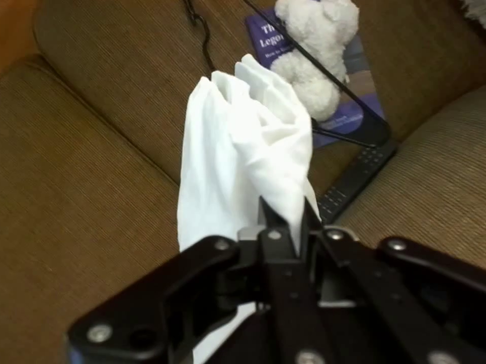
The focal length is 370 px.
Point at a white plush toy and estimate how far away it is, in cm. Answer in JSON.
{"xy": [320, 21], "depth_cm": 50.4}
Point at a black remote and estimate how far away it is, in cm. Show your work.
Pixel: (374, 157)
Endpoints: (345, 170), (364, 187)
Size in the image = √((364 - 345)² + (187 - 170)²) = 25 px
Physical size ≈ 4.1 cm
Depth = focal length × physical size / size in the image = 370 × 4.1 / 25 = 60.7 cm
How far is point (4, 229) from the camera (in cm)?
66.4
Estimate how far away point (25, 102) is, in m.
0.629
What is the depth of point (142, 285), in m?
0.101
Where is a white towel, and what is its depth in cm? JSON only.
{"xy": [248, 134], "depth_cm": 16.0}
